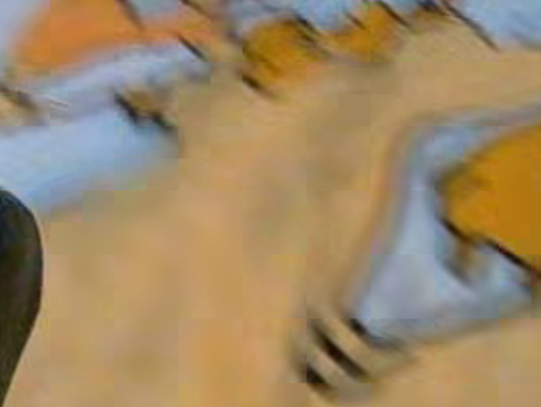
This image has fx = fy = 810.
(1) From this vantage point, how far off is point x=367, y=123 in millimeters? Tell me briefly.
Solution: From the lens, point x=367, y=123 is about 460 mm away.
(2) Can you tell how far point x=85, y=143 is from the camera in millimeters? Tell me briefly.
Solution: Point x=85, y=143 has a depth from the camera of 424 mm.
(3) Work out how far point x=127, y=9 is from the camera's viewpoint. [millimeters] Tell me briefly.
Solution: Seen from the camera, point x=127, y=9 lies at a depth of 634 mm.
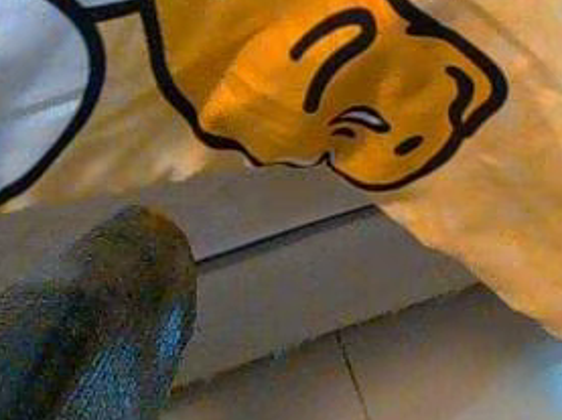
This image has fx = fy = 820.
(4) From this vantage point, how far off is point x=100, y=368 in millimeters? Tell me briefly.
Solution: From the lens, point x=100, y=368 is about 76 mm away.
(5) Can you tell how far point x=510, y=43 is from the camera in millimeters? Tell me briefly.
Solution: Point x=510, y=43 has a depth from the camera of 267 mm.
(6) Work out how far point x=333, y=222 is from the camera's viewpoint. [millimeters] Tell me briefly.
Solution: Seen from the camera, point x=333, y=222 lies at a depth of 508 mm.
